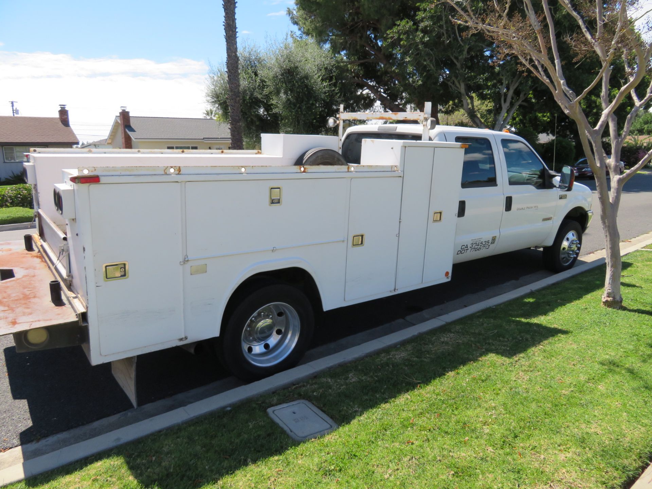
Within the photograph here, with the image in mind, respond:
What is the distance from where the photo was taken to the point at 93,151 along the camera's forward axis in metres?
5.16

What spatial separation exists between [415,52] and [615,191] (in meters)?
16.6

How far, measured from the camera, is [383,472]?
3.10 metres

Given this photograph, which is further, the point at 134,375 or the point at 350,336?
the point at 350,336

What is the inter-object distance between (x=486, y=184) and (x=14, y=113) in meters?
87.5

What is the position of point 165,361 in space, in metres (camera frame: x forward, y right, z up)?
(4.91, -1.60, -1.17)

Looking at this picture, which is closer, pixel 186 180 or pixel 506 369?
pixel 186 180

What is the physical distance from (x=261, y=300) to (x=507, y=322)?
9.93 ft

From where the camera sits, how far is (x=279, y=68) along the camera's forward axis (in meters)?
22.5

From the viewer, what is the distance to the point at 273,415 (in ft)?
12.3

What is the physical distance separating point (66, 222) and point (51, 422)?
161 cm

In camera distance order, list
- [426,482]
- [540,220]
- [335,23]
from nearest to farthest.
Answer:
[426,482] < [540,220] < [335,23]

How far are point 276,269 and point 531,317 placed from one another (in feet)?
10.8

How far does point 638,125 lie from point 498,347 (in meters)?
63.3

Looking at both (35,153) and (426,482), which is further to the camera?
(35,153)

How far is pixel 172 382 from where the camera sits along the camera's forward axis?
4.50 m

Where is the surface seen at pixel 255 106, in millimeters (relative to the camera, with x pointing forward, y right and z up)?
(24375, -3489, 6850)

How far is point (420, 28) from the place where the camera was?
66.3 feet

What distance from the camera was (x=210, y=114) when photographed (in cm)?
2586

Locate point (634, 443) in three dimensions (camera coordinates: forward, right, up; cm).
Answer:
(339, 214, -138)

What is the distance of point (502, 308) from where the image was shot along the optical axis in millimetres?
6109

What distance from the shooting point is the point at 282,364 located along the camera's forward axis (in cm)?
446

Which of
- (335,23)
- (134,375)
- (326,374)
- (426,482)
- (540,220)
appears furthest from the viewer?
(335,23)
